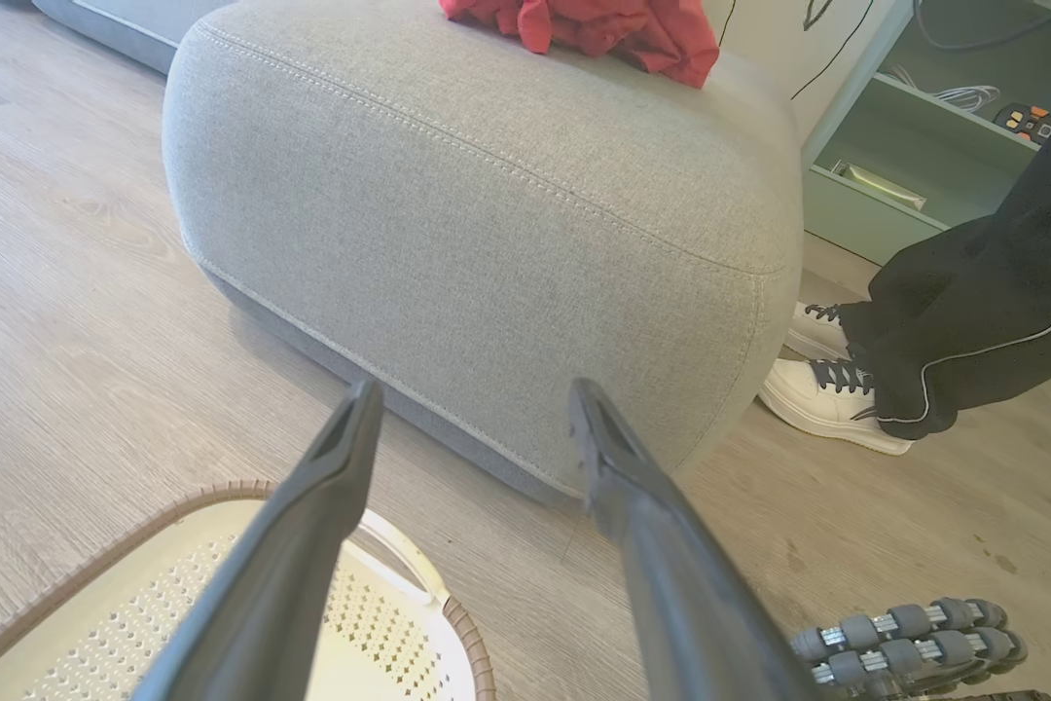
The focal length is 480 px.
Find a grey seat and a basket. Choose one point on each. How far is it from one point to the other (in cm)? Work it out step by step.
Grey seat: at (494, 215), depth ≈ 31.6 cm
Basket: at (399, 648), depth ≈ 33.5 cm
Offset in the image plane ≈ 31.0 cm
Depth offset = 33.5 − 31.6 = 1.9 cm
Total distance = √(offset in the image plane² + depth offset²) = √(31.0² + 1.9²) = 31.1 cm
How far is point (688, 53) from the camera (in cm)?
43.8
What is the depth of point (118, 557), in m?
0.260
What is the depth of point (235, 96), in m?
0.371
